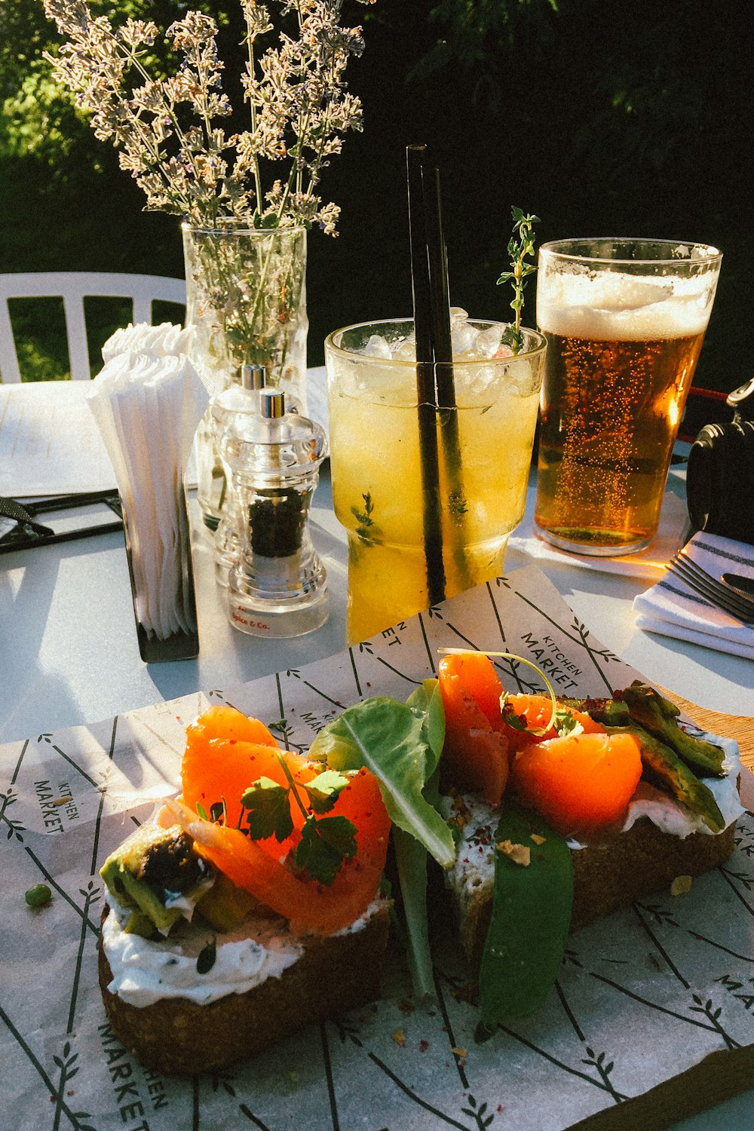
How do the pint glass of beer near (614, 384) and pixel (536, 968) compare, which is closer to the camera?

pixel (536, 968)

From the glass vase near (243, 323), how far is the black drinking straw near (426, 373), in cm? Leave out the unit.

11.4

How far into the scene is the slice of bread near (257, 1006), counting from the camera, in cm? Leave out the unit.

40.7

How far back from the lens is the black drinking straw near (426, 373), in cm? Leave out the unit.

50.6

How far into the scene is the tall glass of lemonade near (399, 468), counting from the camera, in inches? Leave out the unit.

21.0

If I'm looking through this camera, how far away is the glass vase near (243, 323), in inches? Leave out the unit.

23.1

